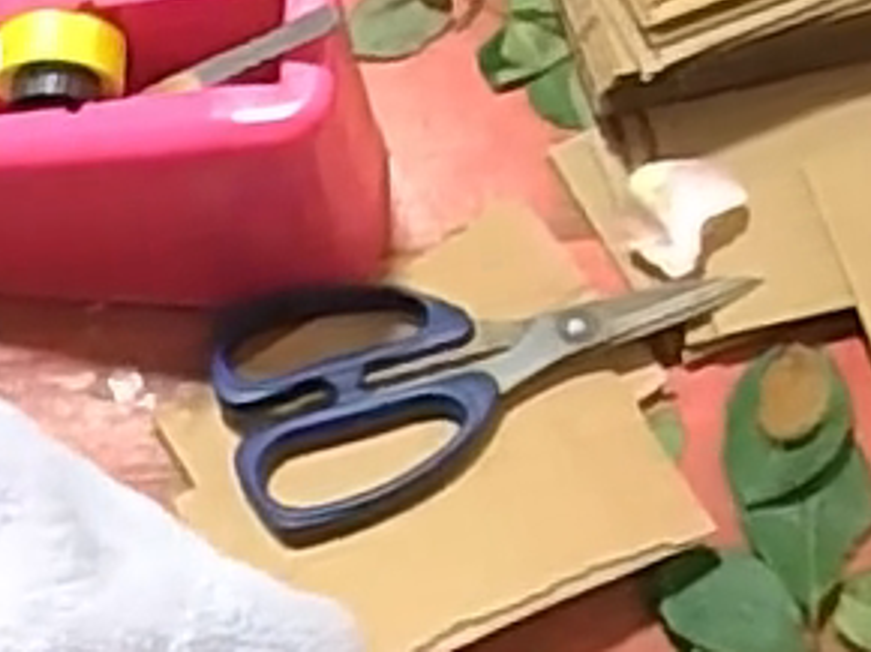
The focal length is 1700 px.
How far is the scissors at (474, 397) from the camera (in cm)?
51.2
